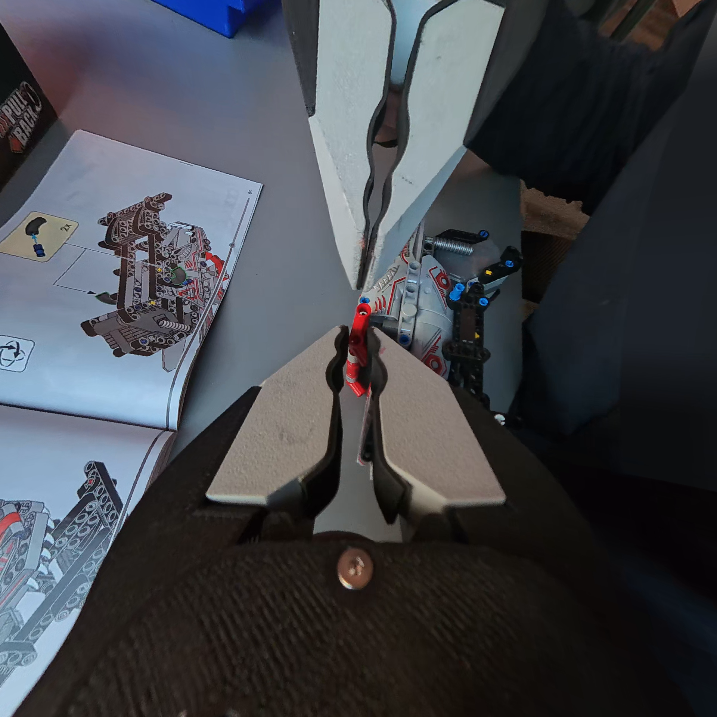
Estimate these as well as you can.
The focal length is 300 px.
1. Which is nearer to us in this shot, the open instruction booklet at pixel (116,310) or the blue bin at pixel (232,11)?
Between the open instruction booklet at pixel (116,310) and the blue bin at pixel (232,11), the one closer to the camera is the open instruction booklet.
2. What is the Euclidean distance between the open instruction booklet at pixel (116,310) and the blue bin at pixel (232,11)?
The distance from the open instruction booklet at pixel (116,310) to the blue bin at pixel (232,11) is 0.297 m.
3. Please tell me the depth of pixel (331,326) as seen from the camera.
Pixel (331,326) sits 0.211 m from the camera.
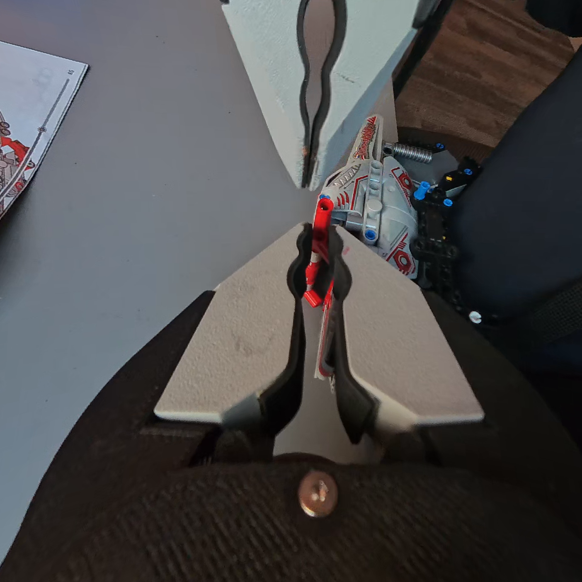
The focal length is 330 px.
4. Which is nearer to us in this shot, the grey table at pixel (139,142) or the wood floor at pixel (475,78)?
Between the grey table at pixel (139,142) and the wood floor at pixel (475,78), the one closer to the camera is the grey table.
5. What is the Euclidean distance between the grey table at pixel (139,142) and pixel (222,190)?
The distance from the grey table at pixel (139,142) to pixel (222,190) is 0.058 m.
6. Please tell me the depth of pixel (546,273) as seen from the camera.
Pixel (546,273) sits 0.133 m from the camera.
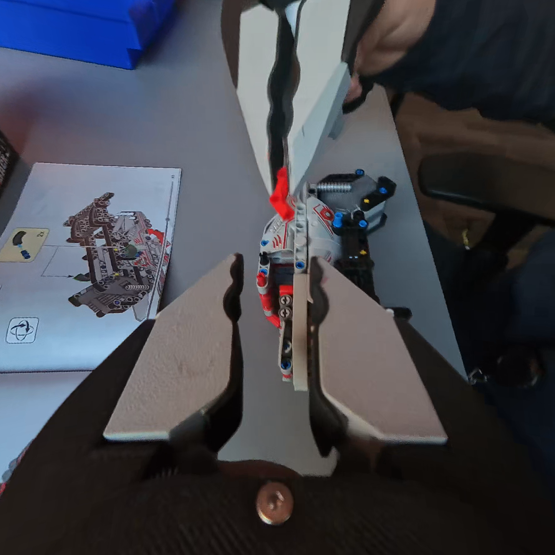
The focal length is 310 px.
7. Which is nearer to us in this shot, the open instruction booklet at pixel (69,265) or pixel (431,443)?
Between the open instruction booklet at pixel (69,265) and pixel (431,443), the one closer to the camera is pixel (431,443).
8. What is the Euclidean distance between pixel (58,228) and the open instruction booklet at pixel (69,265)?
The distance from pixel (58,228) to the open instruction booklet at pixel (69,265) is 0.043 m.
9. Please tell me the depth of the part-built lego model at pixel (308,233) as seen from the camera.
The part-built lego model at pixel (308,233) sits 0.197 m from the camera.
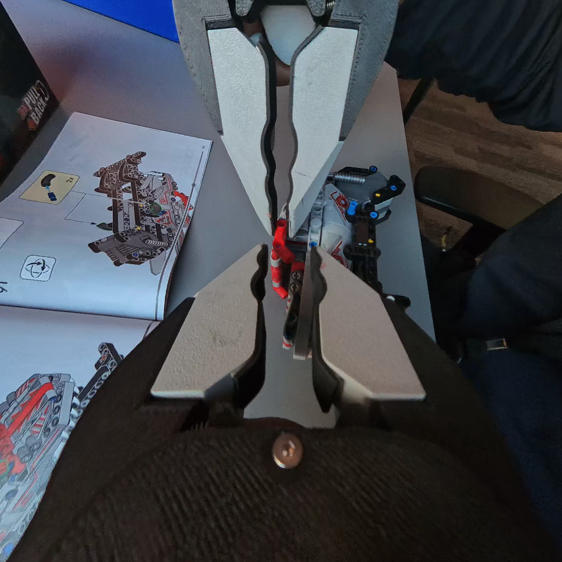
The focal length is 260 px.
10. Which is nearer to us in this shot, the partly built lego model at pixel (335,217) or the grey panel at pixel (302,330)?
Between the partly built lego model at pixel (335,217) and the grey panel at pixel (302,330), the one closer to the camera is the grey panel.
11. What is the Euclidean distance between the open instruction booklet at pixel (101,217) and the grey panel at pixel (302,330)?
The distance from the open instruction booklet at pixel (101,217) to the grey panel at pixel (302,330) is 0.179 m.
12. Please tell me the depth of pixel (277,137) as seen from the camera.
Pixel (277,137) sits 0.285 m from the camera.
